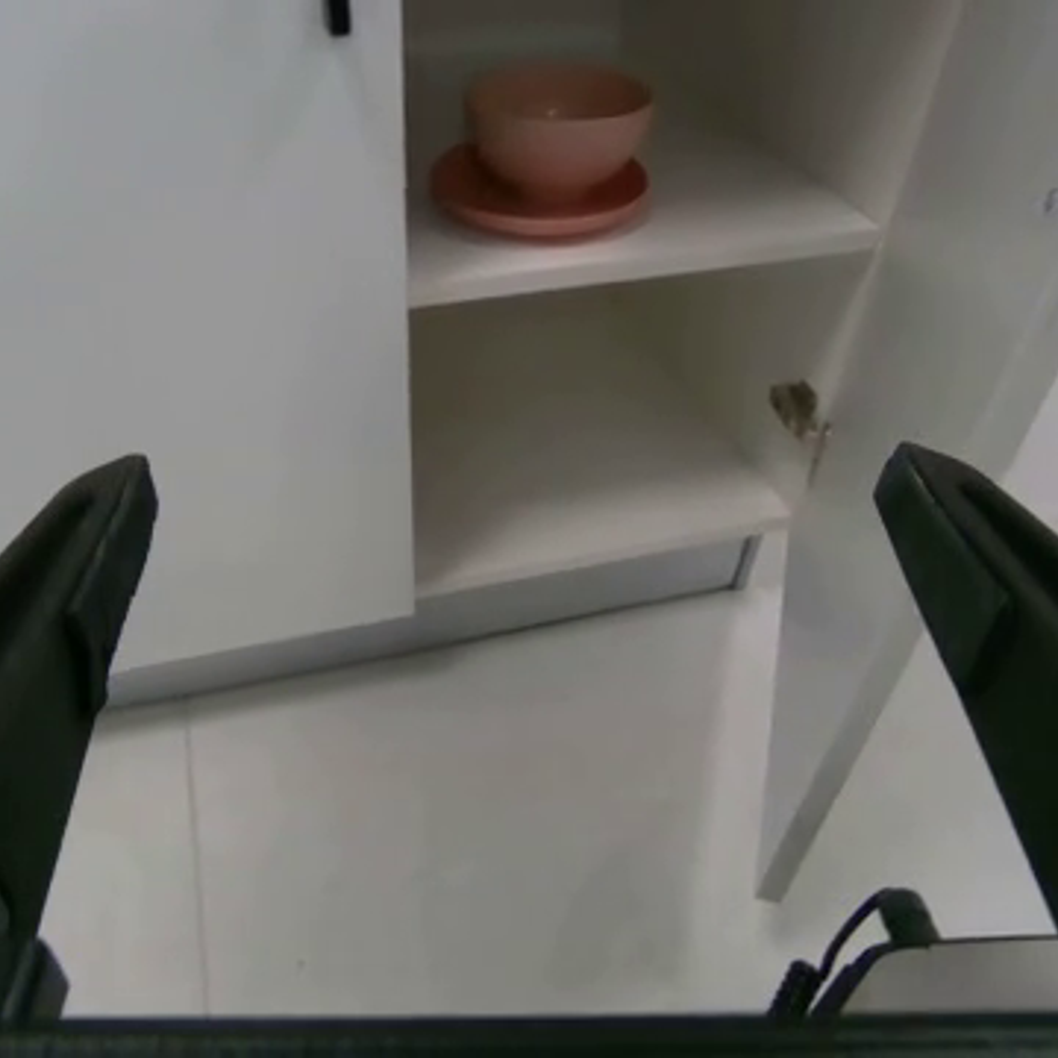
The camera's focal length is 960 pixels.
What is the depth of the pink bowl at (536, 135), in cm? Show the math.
Real span ≈ 12.3 cm
Endpoints: (474, 135), (645, 135)
Span in pixels = 645 − 474 = 171 px
Depth = focal length × real span / span in pixels = 960 × 12.3 / 171 = 69.1 cm
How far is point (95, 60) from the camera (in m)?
0.49
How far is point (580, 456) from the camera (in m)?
0.94
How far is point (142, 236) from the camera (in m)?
0.56
